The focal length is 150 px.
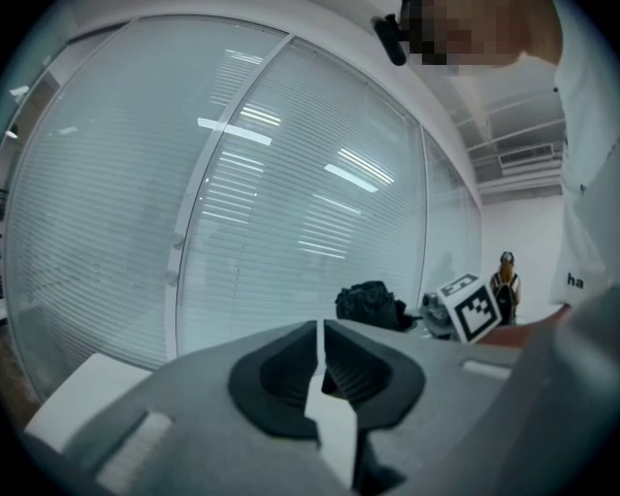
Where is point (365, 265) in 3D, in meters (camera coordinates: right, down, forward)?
(0.240, 0.076, 0.646)

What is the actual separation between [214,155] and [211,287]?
1.267ft

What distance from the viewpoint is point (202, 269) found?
376 mm

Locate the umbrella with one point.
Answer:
[369, 303]

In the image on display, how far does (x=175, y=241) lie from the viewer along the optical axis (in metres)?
0.34

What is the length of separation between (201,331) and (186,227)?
296 mm

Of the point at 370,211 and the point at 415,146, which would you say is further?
the point at 415,146

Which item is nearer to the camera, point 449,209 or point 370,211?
point 370,211

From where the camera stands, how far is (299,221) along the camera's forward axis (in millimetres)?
509

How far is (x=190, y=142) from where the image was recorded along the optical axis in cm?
34.6

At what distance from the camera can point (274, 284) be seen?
469mm

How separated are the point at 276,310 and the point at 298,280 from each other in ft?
0.39

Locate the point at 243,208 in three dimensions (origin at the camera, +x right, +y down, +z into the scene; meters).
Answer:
(-0.193, -0.114, 0.428)

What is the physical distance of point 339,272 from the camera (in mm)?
582

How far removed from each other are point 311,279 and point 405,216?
0.68 metres

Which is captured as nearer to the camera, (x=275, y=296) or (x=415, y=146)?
(x=275, y=296)

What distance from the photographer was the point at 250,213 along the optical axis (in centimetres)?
43.7

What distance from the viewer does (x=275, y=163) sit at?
470mm
